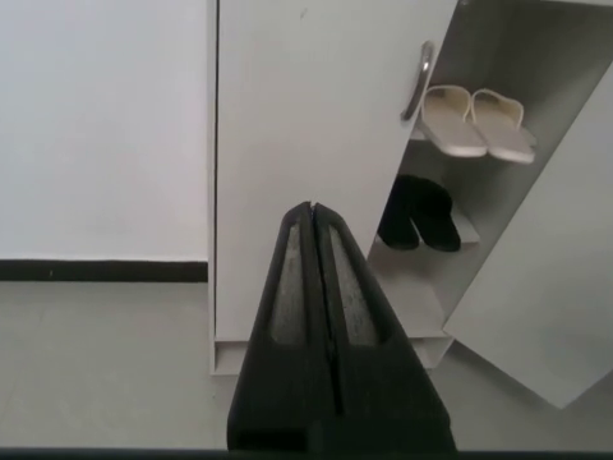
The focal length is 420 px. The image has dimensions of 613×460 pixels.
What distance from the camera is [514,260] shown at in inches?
26.69

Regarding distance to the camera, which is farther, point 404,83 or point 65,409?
point 65,409

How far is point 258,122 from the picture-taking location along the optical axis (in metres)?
0.451

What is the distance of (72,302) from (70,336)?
0.087 meters

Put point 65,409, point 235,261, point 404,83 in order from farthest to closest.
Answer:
point 65,409, point 235,261, point 404,83

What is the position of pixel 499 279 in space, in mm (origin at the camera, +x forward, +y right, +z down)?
(707, 314, 81)

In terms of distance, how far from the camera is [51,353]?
0.799 metres

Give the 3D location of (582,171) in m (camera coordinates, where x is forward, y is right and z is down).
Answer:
(0.565, 0.355, -0.075)

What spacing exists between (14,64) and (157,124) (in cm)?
22.8

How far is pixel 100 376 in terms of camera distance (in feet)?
2.575

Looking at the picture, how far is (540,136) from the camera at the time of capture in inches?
24.22

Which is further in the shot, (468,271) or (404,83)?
(468,271)

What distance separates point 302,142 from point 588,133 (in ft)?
1.177

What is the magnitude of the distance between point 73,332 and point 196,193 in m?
0.390

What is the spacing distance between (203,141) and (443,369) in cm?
69.6

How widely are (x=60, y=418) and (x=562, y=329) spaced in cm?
86.4

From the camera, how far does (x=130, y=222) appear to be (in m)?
0.852

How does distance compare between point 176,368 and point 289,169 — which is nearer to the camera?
point 289,169

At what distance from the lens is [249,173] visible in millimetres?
490

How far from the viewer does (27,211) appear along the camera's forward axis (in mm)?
796

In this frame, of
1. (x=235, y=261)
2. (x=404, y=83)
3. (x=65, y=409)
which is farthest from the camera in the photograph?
(x=65, y=409)

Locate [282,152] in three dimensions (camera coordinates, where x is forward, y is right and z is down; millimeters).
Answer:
(482, -29, -89)

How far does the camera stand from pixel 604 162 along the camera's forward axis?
546 mm
